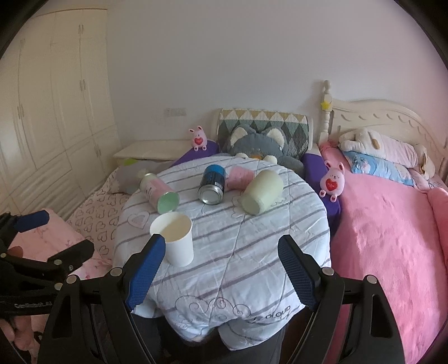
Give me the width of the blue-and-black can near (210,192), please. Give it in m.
Approximately 0.060 meters.
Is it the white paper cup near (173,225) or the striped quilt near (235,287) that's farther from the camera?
Probably the white paper cup.
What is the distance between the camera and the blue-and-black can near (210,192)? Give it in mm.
The depth is 419 millimeters.
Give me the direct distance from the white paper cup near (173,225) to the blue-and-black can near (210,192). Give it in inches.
About 6.0 inches, straight-line.
